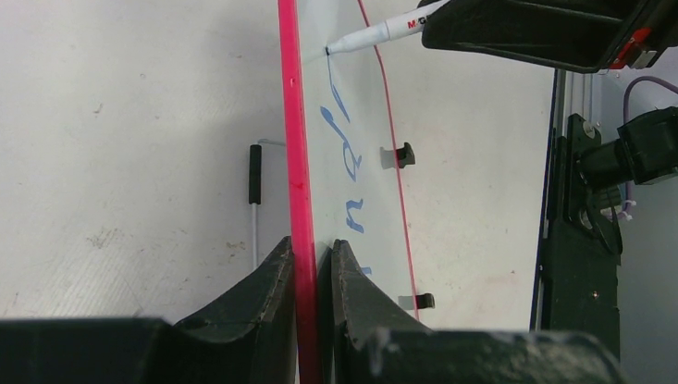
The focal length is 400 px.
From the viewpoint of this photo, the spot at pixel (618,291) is 57 centimeters away.
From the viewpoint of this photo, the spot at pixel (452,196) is 47 centimeters away.
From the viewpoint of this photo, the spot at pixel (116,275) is 28 centimeters away.
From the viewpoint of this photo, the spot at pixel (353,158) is 21 centimeters away.
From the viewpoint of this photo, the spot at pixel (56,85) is 30 centimeters away.
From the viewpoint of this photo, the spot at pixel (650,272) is 63 centimeters away.
